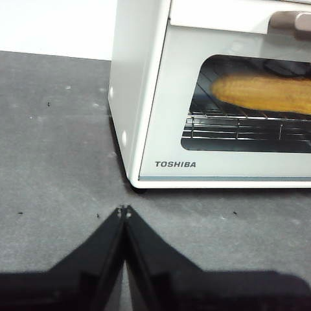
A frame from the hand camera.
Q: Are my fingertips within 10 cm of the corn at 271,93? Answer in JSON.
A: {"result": false}
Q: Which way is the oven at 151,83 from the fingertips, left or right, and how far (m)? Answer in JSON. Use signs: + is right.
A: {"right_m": 0.021}
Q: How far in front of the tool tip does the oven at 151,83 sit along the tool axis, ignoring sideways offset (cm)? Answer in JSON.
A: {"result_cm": 12.9}
